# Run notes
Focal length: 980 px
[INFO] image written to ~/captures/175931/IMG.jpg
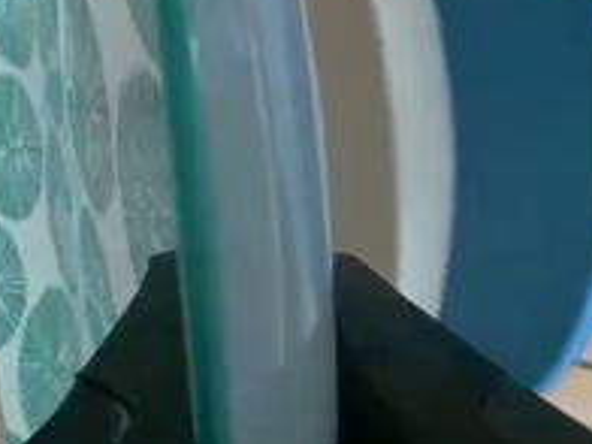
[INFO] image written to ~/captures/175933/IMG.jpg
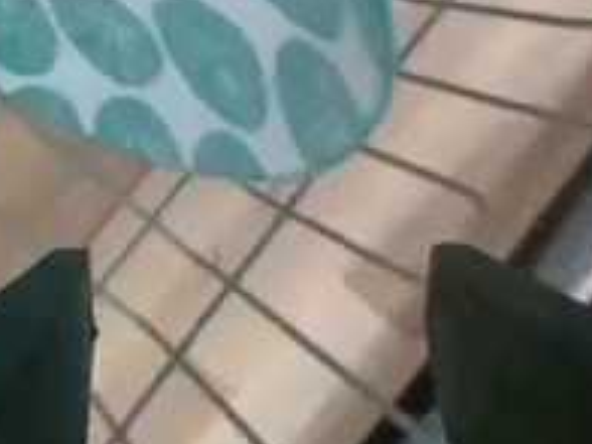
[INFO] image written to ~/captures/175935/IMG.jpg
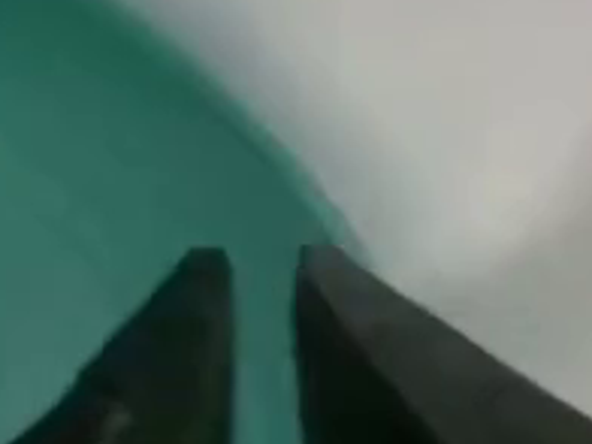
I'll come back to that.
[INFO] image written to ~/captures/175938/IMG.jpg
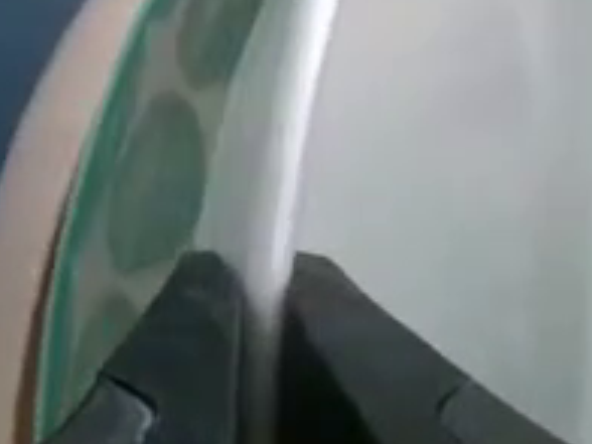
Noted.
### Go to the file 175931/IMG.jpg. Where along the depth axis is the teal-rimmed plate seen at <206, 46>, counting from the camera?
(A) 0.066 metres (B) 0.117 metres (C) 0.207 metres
(A) 0.066 metres

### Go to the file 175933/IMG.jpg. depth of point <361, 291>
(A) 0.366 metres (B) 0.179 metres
(A) 0.366 metres

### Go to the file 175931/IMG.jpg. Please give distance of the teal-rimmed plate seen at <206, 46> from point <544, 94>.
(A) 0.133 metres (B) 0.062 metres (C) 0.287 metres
(A) 0.133 metres

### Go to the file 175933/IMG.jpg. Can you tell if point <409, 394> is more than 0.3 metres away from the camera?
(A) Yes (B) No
(A) Yes

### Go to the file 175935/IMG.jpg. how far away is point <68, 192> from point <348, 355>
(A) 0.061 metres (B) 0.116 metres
(A) 0.061 metres

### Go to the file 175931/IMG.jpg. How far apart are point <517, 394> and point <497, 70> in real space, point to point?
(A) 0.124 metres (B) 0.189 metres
(A) 0.124 metres

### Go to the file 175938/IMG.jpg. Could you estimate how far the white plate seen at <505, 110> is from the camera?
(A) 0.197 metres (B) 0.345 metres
(A) 0.197 metres

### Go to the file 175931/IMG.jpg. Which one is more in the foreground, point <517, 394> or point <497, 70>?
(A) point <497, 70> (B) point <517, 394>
(B) point <517, 394>

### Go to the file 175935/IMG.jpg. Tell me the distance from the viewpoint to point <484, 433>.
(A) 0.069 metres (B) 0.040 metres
(A) 0.069 metres

